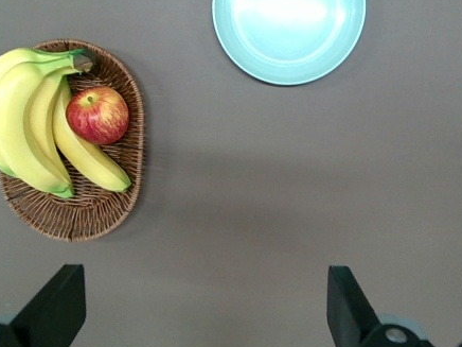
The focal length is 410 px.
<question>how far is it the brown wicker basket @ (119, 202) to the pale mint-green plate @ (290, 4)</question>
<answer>36.1 cm.</answer>
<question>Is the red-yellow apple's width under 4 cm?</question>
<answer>Nope.</answer>
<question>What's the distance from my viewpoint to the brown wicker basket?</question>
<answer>57.9 cm.</answer>
